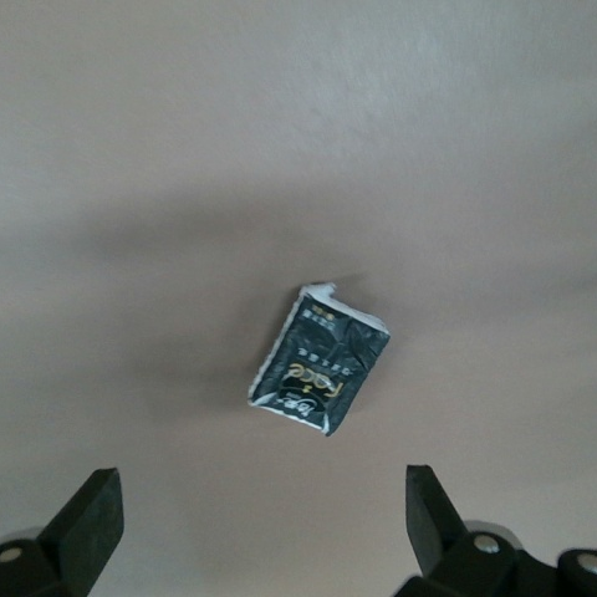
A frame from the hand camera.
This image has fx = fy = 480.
Input: How far is the teal packet from the end of the gripper fingers? Give it in centimetres. No need to be exact. Leave out the unit.
Output: 11
